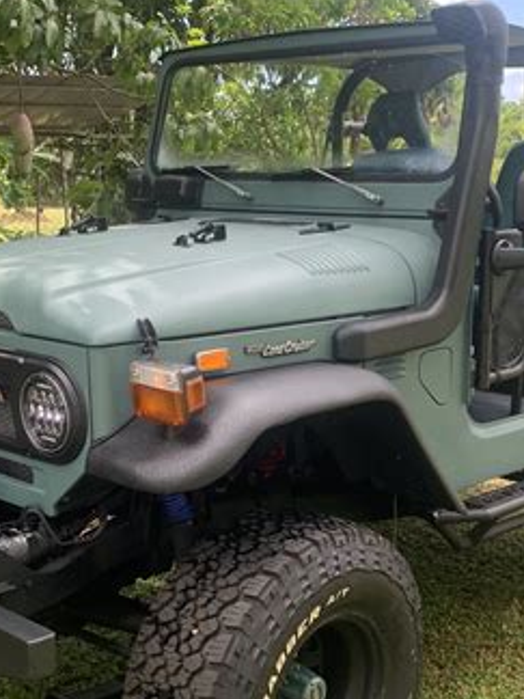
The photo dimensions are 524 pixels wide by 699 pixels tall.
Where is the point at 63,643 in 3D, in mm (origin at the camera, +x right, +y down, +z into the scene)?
(-706, 1049, 3692)

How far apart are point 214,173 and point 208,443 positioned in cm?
188

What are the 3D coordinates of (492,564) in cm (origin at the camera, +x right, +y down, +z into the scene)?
(103, 95, 460)

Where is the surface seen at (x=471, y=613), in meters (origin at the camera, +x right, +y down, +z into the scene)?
(0.83, 1.04, 4.08)

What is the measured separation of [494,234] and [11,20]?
2.27 metres

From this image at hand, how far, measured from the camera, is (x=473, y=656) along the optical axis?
3726mm

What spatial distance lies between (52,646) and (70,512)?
20.3 inches

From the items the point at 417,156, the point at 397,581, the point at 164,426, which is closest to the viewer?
the point at 164,426

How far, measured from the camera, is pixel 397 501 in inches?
128

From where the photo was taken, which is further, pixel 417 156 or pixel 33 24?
pixel 33 24

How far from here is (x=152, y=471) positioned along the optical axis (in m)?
2.23

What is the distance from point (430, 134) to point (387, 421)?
3.62 feet

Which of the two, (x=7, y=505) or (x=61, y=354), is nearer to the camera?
(x=61, y=354)

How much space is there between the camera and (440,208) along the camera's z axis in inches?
126

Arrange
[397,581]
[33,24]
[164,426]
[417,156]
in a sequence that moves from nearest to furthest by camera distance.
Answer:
[164,426] < [397,581] < [417,156] < [33,24]

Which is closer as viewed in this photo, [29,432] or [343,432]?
[29,432]

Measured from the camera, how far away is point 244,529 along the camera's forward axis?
2688 mm

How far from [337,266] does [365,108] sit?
1134 mm

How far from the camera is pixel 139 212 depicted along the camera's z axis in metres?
4.07

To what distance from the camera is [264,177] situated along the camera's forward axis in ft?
12.4

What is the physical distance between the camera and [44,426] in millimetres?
2484

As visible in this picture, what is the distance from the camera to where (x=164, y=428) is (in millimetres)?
2337

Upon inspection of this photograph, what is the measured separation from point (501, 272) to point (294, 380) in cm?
102
